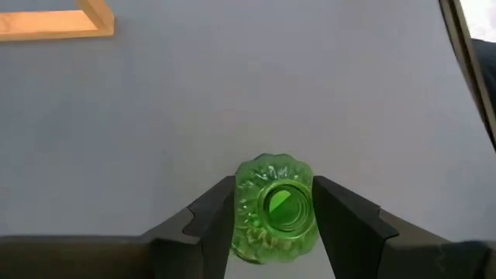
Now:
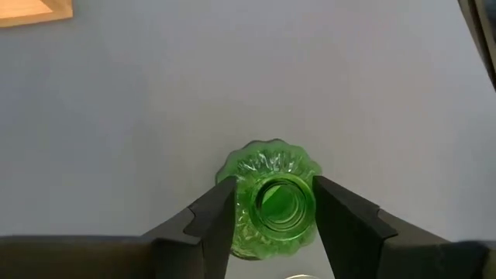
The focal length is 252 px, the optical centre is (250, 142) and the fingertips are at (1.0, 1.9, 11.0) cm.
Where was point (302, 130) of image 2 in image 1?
[307, 148]
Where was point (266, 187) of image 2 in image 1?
[273, 191]
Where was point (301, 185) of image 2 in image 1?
[305, 189]
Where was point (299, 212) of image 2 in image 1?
[302, 214]
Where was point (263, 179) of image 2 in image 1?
[269, 184]
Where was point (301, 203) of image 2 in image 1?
[303, 206]
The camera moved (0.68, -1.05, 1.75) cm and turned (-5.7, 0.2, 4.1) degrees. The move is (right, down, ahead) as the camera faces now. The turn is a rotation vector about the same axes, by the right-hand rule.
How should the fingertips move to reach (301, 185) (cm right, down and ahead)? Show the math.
Same point in image 1: (305, 189)
Lens distortion: small
With the camera's turn undone = (305, 189) rotated by (5.7, -0.2, -4.1) degrees = (306, 159)
Parallax in y = 159 − 185 = -26 px
Pixels from centre = 159 − 142 = 17 px
Depth = (focal length × move down − pixels from centre × move ahead) / parallax = (252 × (-1.05) − 17 × 1.75) / (-26) = (-264.6 − 29.75) / (-26) = -294.35 / (-26) = 11.3 cm
Right of the camera = (x − centre x) × depth / focal length = (301 − 250) × 11.3 / 252 = 2.3 cm
Down from the camera = (y − centre y) × depth / focal length = (185 − 142) × 11.3 / 252 = 1.9 cm
From the fingertips = (right, down, depth) − fingertips = (2.3, 1.9, 11.3) − (1.0, 1.9, 11.0) = (1.3, 0.0, 0.3) cm
Is that point where the fingertips would close? yes
